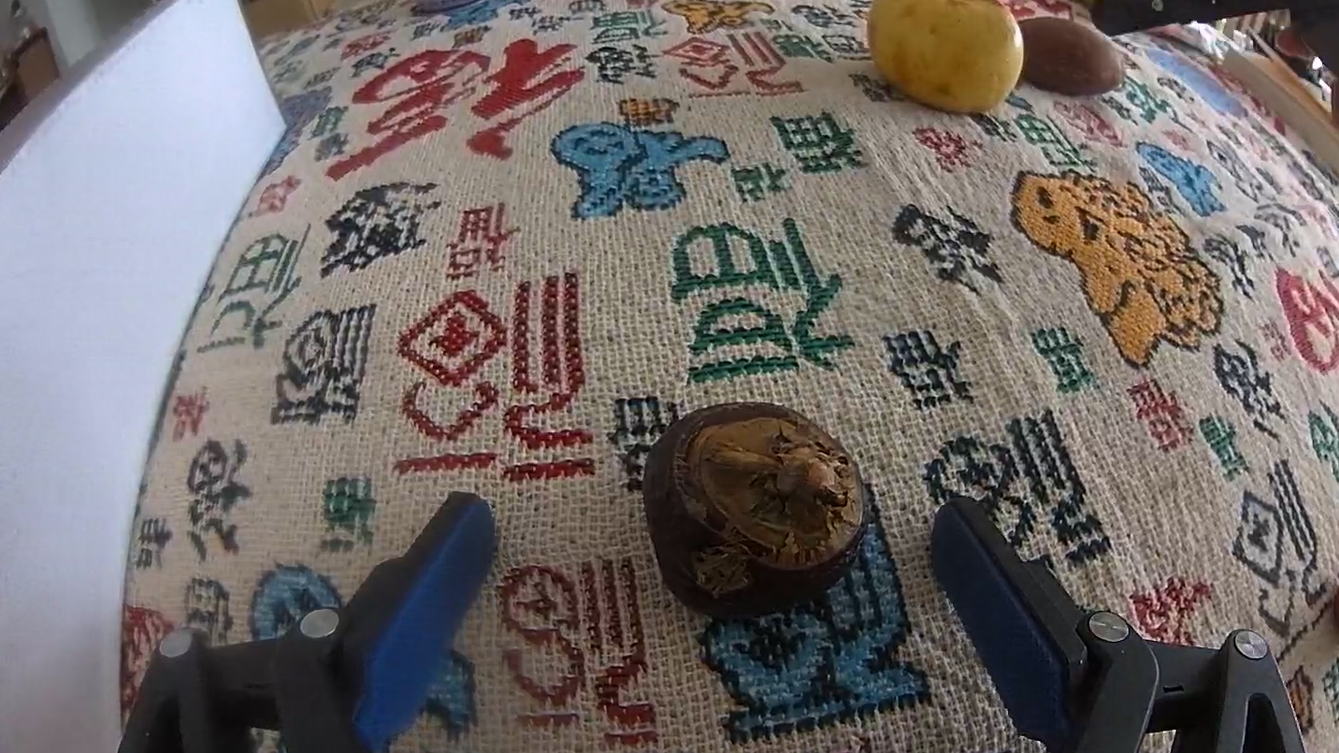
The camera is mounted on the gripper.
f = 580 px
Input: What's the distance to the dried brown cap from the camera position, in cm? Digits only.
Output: 9
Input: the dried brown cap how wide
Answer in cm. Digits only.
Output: 4
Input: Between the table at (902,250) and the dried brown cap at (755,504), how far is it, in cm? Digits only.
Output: 10
